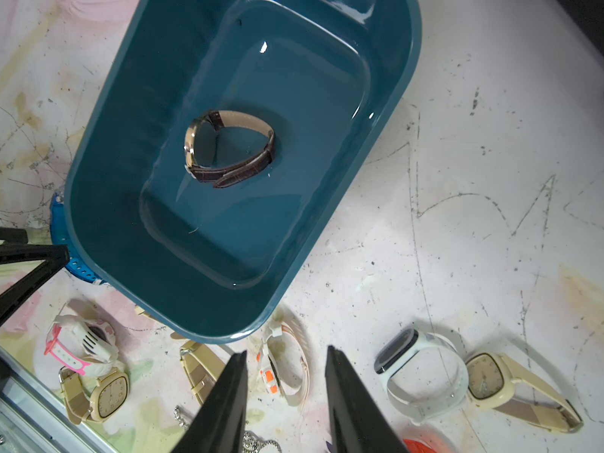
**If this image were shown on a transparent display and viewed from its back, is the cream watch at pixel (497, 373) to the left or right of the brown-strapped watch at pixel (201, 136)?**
Left.

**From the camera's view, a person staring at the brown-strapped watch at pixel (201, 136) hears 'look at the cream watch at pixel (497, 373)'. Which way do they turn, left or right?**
Right.

